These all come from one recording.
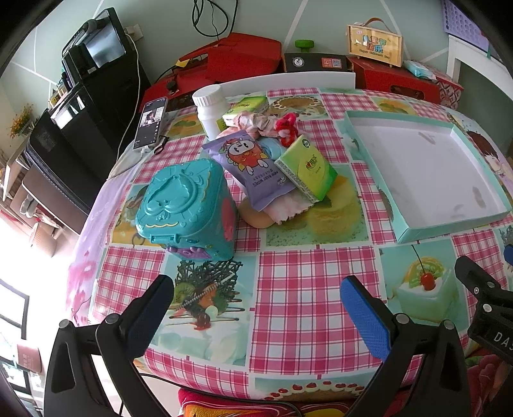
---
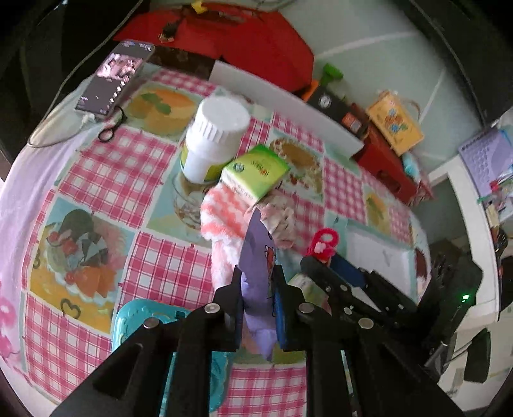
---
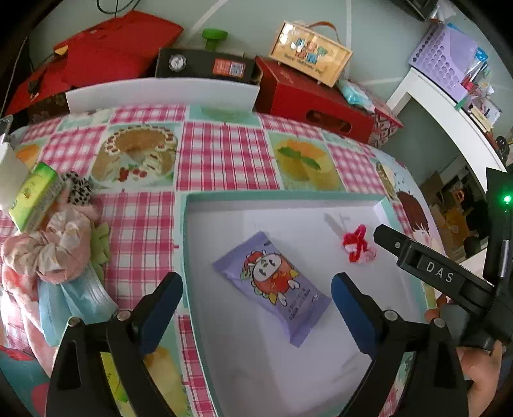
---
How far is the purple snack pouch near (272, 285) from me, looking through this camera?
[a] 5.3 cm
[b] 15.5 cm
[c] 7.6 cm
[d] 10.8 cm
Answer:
[b]
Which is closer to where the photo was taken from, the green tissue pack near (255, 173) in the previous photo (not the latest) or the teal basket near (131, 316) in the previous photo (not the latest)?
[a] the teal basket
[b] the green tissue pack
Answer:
[a]
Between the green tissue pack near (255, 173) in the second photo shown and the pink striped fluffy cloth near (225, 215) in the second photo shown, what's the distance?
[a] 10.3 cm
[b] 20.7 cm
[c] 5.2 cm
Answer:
[c]
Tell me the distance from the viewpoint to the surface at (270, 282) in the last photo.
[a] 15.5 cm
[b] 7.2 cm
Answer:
[a]
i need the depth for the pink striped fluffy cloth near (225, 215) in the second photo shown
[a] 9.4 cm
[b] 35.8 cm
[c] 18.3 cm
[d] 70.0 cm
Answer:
[c]
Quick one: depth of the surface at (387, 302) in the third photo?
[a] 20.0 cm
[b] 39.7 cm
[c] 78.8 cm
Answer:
[a]
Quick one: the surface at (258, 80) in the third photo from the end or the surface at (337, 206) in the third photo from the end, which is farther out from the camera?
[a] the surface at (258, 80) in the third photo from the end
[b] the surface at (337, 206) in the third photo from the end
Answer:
[a]
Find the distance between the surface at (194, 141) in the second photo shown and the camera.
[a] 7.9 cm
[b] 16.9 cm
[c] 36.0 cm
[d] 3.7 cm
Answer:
[b]
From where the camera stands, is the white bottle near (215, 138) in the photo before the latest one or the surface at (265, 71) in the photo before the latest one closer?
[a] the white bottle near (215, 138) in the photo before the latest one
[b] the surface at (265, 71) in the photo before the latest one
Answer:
[a]
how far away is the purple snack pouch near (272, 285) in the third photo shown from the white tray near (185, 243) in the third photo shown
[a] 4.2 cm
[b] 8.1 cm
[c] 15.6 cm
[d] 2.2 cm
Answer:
[b]
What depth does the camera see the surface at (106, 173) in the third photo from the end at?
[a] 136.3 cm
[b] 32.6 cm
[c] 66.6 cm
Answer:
[c]
